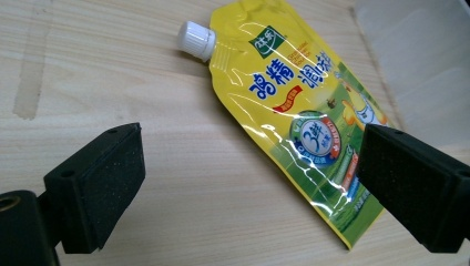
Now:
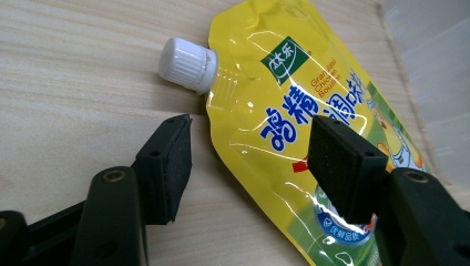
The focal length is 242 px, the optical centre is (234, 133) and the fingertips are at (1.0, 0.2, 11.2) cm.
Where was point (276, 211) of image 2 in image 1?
[262, 138]
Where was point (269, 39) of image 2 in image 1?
[255, 28]
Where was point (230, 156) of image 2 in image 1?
[227, 101]
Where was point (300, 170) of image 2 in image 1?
[278, 112]
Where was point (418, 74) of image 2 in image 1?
[384, 59]
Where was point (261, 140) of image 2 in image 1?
[249, 92]
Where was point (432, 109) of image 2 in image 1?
[398, 85]
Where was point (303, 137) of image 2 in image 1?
[280, 93]
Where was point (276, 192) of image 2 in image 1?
[261, 124]
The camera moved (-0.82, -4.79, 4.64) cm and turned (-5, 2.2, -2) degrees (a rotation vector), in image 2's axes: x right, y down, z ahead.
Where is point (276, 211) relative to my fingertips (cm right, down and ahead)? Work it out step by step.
Same point in image 1: (262, 138)
Lens distortion: small
Corrected for the turn = (262, 138) rotated by (5, -2.2, 2) degrees = (253, 118)
Disparity in y = 118 - 211 = -93 px
Pixels from centre = 118 - 133 = -15 px
Depth = (focal length * move down - pixels from centre * move ahead) / disparity = (242 * (-4.79) - (-15) * 4.64) / (-93) = (-1159.18 - (-69.6)) / (-93) = -1089.58 / (-93) = 11.7 cm
Right of the camera = (x - centre x) * depth / focal length = (276 - 234) * 11.7 / 242 = 2.0 cm
Down from the camera = (y - centre y) * depth / focal length = (211 - 133) * 11.7 / 242 = 3.8 cm
From the fingertips = (right, down, depth) - fingertips = (2.0, 3.8, 11.7) - (1.0, 0.2, 11.2) = (1.0, 3.6, 0.5) cm
Would the fingertips close on that exact spot? no
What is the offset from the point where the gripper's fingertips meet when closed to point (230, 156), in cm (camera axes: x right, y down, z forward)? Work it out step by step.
Same point in image 1: (227, 101)
Lens distortion: small
Corrected for the turn = (227, 101) rotated by (5, -2.2, 2) degrees = (219, 79)
Disparity in y = 79 - 156 = -77 px
Pixels from centre = 79 - 133 = -54 px
Depth = (focal length * move down - pixels from centre * move ahead) / disparity = (242 * (-4.79) - (-54) * 4.64) / (-77) = (-1159.18 - (-250.56)) / (-77) = -908.62 / (-77) = 11.8 cm
Right of the camera = (x - centre x) * depth / focal length = (230 - 234) * 11.8 / 242 = -0.2 cm
Down from the camera = (y - centre y) * depth / focal length = (156 - 133) * 11.8 / 242 = 1.1 cm
From the fingertips = (right, down, depth) - fingertips = (-0.2, 1.1, 11.8) - (1.0, 0.2, 11.2) = (-1.2, 0.9, 0.6) cm
Would the fingertips close on that exact spot? maybe
